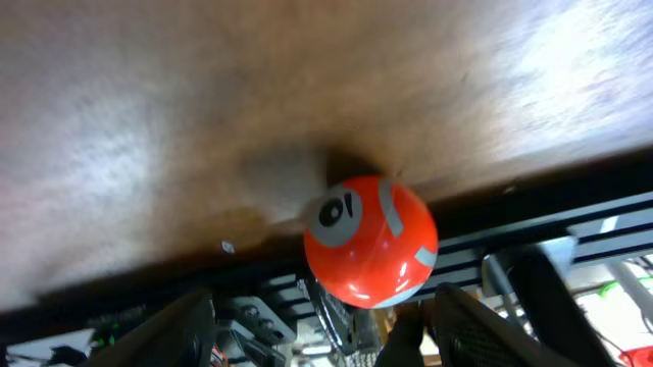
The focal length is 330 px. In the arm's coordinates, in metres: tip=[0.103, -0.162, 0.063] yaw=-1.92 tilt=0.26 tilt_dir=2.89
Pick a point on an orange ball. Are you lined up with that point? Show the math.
Orange ball: at (370, 234)
Spot straight below the gripper: (323, 149)
Error right in the picture ≈ 0.017 m
Error up in the picture ≈ -0.006 m
Picture right, in the arm's axes = (cos(yaw), sin(yaw)) = (cos(-1.92), sin(-1.92)) = (-0.342, -0.940)
Picture up, in the arm's axes = (-sin(yaw), cos(yaw)) = (0.940, -0.342)
Move = error right * picture right + error up * picture up = 0.017 * (-0.342, -0.940) + (-0.006) * (0.940, -0.342) = (-0.011, -0.014) m
New position = tip + move = (0.103, -0.162) + (-0.011, -0.014) = (0.092, -0.176) m
Length of the move = sqrt((-0.011)^2 + (-0.014)^2) = 0.018 m
Lined up (within 0.02 m)? 0.018 < 0.02, so yes
